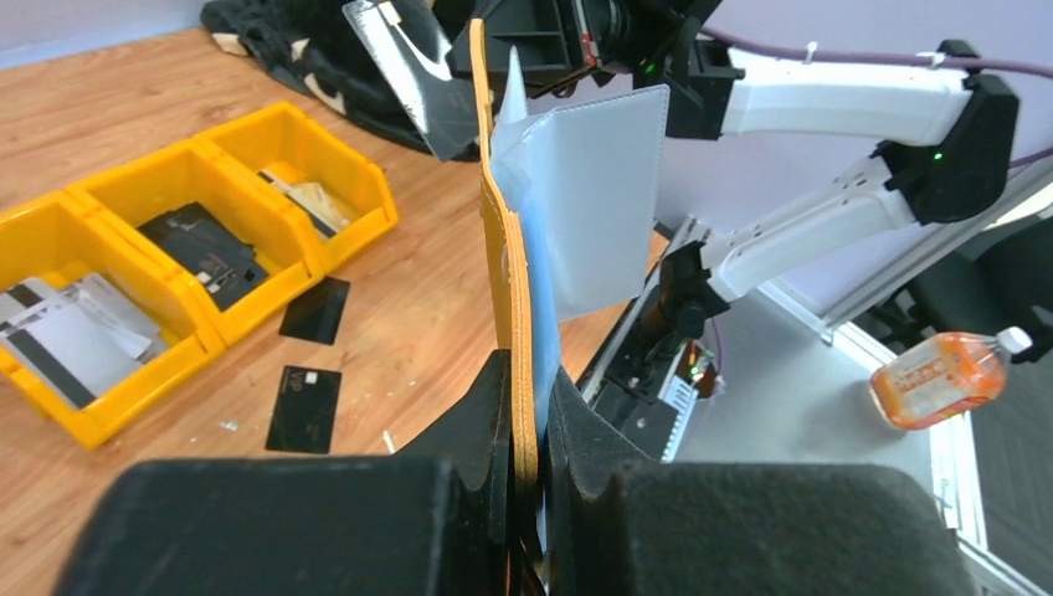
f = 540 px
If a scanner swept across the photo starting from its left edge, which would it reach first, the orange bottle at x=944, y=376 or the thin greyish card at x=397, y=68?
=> the thin greyish card
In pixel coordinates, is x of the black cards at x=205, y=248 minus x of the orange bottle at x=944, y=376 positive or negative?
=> negative
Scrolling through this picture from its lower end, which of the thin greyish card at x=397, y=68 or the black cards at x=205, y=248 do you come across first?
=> the black cards
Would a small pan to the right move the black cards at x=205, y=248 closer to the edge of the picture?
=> yes
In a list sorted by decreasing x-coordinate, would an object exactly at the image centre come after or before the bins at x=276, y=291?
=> before
